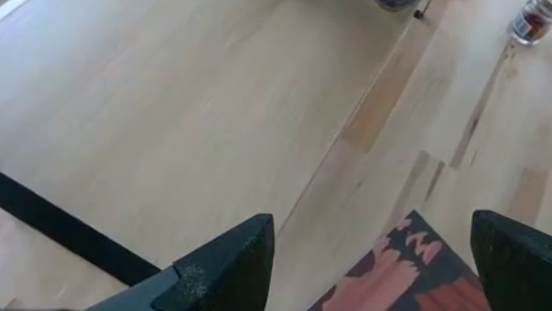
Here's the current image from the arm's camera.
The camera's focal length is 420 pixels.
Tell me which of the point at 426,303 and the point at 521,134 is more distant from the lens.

the point at 521,134

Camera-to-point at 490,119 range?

43.2 cm

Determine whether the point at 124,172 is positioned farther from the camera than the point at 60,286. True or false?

false

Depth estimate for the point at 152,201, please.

21.8 cm

